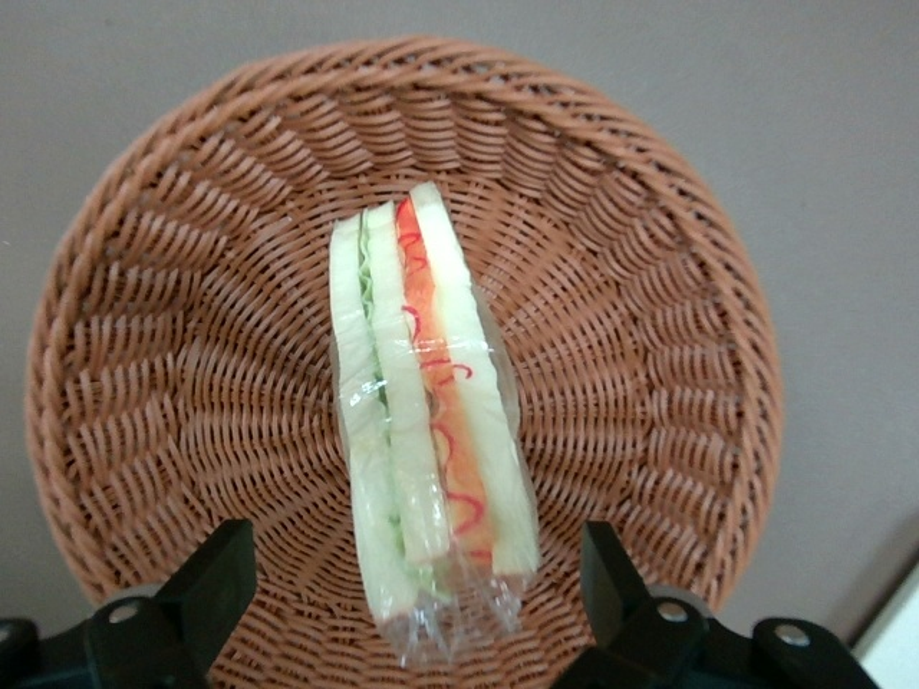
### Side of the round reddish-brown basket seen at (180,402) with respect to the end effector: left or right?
left

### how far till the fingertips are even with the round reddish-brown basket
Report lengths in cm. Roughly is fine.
~10 centimetres

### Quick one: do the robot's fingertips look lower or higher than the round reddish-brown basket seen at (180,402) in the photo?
lower

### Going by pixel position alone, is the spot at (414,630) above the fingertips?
no

